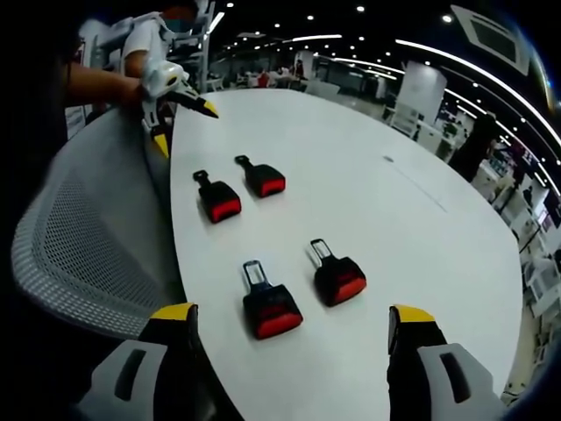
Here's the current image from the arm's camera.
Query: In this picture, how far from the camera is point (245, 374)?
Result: about 13.0 cm
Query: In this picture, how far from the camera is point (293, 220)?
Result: about 28.2 cm
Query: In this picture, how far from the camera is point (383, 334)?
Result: about 16.7 cm
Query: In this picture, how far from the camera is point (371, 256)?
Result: about 24.8 cm
